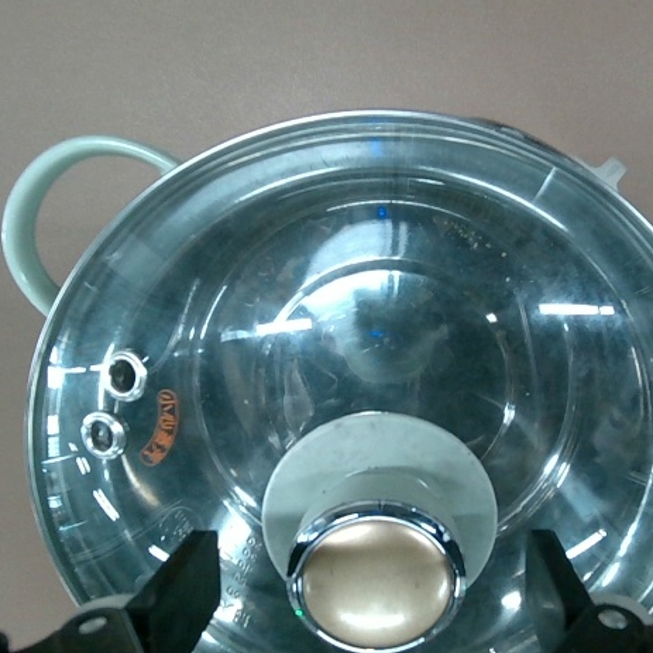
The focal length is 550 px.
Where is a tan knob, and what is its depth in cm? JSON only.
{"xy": [377, 584], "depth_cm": 13.3}
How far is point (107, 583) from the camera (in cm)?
20.1
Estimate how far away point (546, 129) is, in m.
0.295
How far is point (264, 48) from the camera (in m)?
0.282
